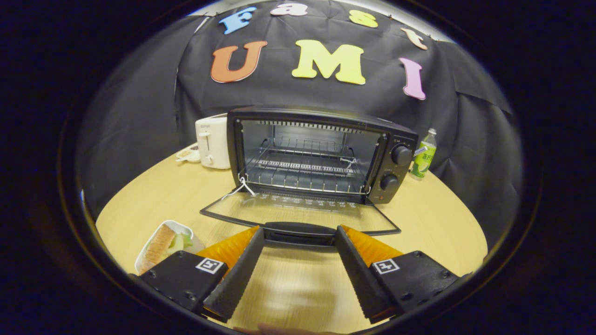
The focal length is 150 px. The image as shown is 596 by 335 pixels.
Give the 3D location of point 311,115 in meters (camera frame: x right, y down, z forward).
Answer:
(0.013, -0.094, 0.199)

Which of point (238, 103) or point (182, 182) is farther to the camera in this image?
point (238, 103)

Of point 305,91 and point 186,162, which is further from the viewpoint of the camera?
point 305,91

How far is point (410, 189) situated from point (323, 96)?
54.3cm

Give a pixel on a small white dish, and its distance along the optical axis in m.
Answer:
(188,154), 0.440 m

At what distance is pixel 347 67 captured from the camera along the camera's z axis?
52.6cm

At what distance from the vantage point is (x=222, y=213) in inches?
9.35

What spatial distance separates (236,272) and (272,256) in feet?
0.40

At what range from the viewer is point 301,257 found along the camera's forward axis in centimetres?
17.7

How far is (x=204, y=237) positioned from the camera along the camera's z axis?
0.597 ft

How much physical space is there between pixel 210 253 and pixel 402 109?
0.87 metres

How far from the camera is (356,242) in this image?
0.357 feet

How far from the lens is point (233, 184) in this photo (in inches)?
12.81

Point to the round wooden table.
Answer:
[433,224]

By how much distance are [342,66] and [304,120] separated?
61.9cm

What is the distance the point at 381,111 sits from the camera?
1.953 feet

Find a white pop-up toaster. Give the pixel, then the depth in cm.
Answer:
(213,142), 33.4 cm

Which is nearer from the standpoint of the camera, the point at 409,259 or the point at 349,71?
the point at 409,259

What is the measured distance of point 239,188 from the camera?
27.9 centimetres

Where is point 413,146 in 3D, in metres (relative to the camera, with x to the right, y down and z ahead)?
(0.187, -0.052, 0.204)
